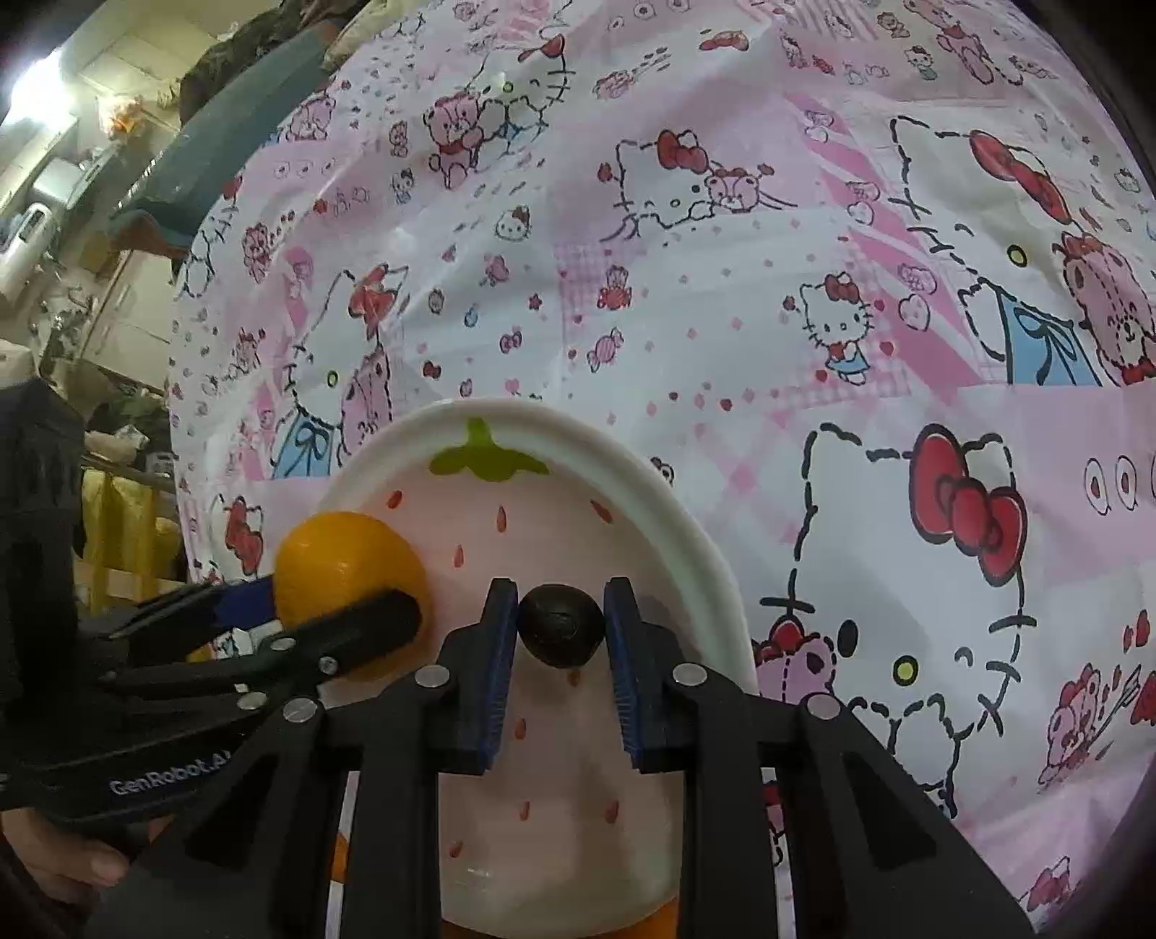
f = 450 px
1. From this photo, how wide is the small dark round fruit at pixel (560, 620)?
About 0.024 m.
